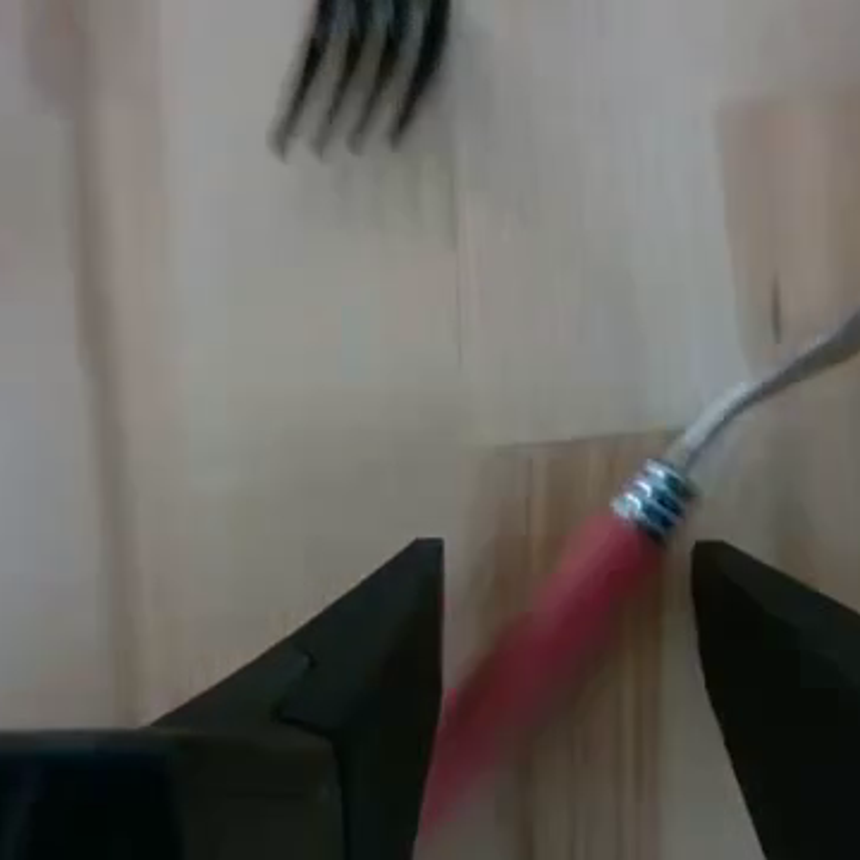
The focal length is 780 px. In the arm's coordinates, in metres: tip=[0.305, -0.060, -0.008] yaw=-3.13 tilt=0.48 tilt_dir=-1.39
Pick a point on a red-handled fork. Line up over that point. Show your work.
Red-handled fork: pixel (555, 634)
Where the gripper would land: (572, 572)
Gap right in the picture ≈ -0.002 m
Gap up in the picture ≈ -0.009 m
Picture right, in the arm's axes = (cos(yaw), sin(yaw)) = (cos(-3.13), sin(-3.13)) = (-1.000, -0.012)
Picture up, in the arm's axes = (-sin(yaw), cos(yaw)) = (0.012, -1.000)
Move = gap right × picture right + gap up × picture up = -0.002 × (-1.000, -0.012) + (-0.009) × (0.012, -1.000) = (0.002, 0.009) m
New position = tip + move = (0.305, -0.060) + (0.002, 0.009) = (0.307, -0.051) m
Length of the move = √(0.002² + 0.009²) = 0.009 m
Lined up already (within 0.02 m)? 0.009 < 0.02, so yes
